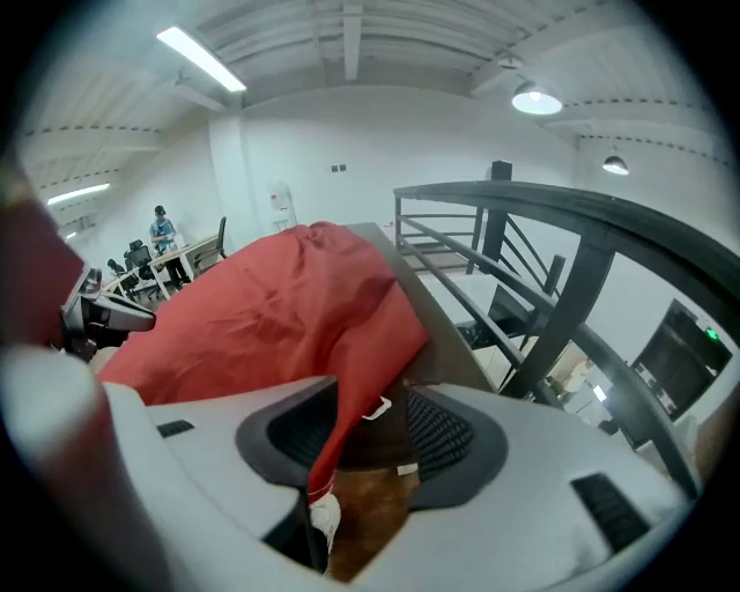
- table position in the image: <445, 353>
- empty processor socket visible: No.
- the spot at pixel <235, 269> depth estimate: 53 cm.
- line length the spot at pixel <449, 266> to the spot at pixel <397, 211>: 83 cm.
